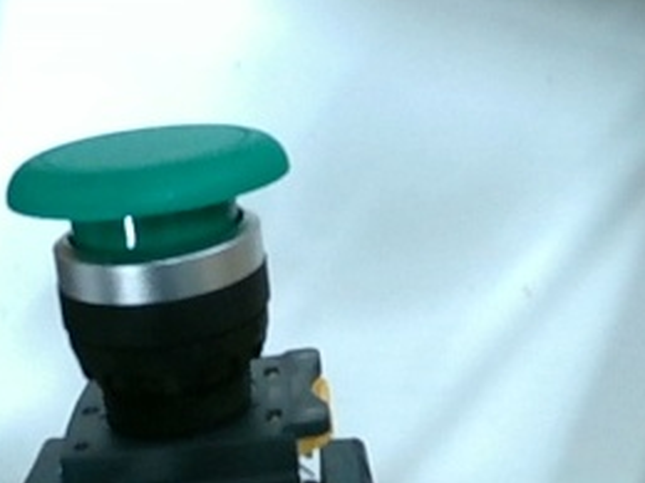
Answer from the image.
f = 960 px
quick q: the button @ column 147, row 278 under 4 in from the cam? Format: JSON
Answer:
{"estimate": false}
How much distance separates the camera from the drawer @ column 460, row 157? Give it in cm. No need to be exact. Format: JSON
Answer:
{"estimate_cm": 22}
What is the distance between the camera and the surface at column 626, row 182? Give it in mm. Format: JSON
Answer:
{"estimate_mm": 227}
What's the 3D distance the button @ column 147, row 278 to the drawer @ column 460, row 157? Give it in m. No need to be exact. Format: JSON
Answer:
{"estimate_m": 0.12}
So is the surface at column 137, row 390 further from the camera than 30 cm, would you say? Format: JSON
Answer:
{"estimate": false}
